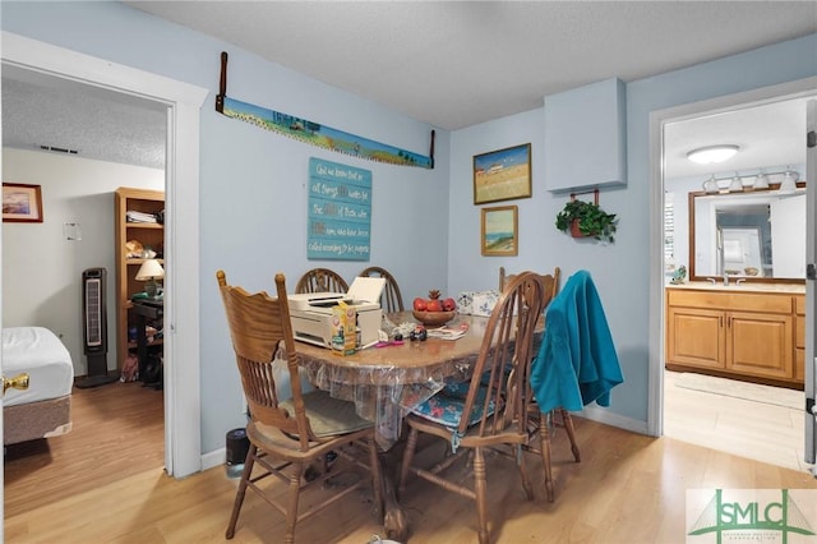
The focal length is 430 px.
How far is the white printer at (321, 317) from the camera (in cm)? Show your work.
Endpoints: (289, 312), (382, 312)
Actual size ≈ 36.7 cm
Apparent size = 382 - 289 = 93 px
Depth = focal length * actual size / apparent size = 430 * 36.7 / 93 = 169.7 cm
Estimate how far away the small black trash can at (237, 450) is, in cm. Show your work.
Endpoints: (237, 427), (236, 478)
Actual size ≈ 25.1 cm
Apparent size = sqrt((237 - 236)^2 + (478 - 427)^2) = 51 px
Depth = focal length * actual size / apparent size = 430 * 25.1 / 51 = 211.6 cm
